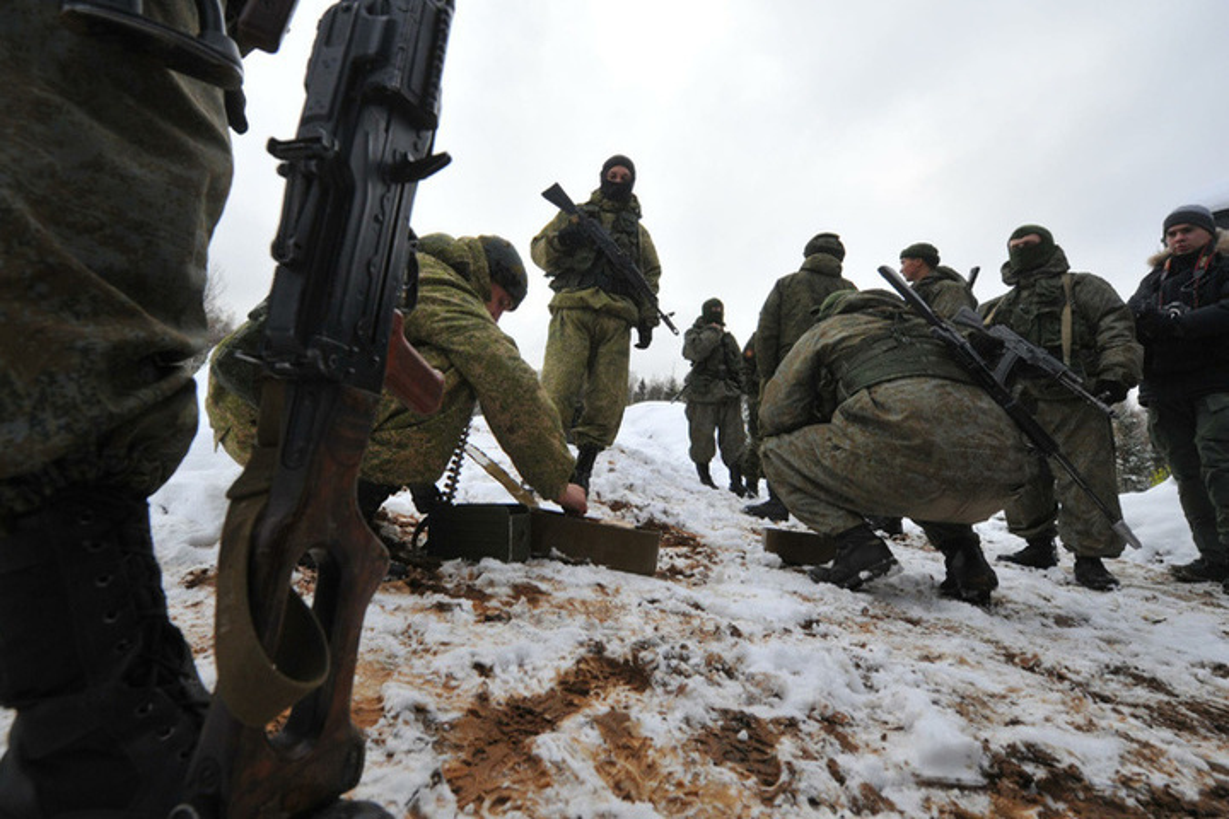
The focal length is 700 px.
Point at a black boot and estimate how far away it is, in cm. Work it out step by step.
Pixel: (856, 560)
Opposite edges: (815, 580), (885, 543)
Span in pixels = sqrt((885 - 815)^2 + (580 - 543)^2) = 79 px
True span ≈ 22.3 cm
Depth = focal length * true span / span in pixels = 700 * 22.3 / 79 = 197.6 cm
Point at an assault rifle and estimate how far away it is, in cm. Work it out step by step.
Pixel: (1002, 394)
Opposite edges: (886, 268), (1139, 545)
Span in pixels = sqrt((1139 - 886)^2 + (545 - 268)^2) = 375 px
True span ≈ 109.0 cm
Depth = focal length * true span / span in pixels = 700 * 109.0 / 375 = 203.5 cm
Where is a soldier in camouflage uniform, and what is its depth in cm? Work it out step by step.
Pixel: (465, 367)
Opposite edges: (205, 405), (533, 371)
Span in pixels = sqrt((533 - 205)^2 + (405 - 371)^2) = 330 px
True span ≈ 79.5 cm
Depth = focal length * true span / span in pixels = 700 * 79.5 / 330 = 168.6 cm
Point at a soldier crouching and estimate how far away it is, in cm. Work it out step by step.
Pixel: (886, 441)
Opposite edges: (818, 311), (989, 594)
Span in pixels = sqrt((989 - 818)^2 + (594 - 311)^2) = 331 px
True span ≈ 94.0 cm
Depth = focal length * true span / span in pixels = 700 * 94.0 / 331 = 198.8 cm
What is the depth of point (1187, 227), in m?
2.821
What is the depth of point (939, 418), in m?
1.878
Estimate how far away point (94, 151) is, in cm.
76.6
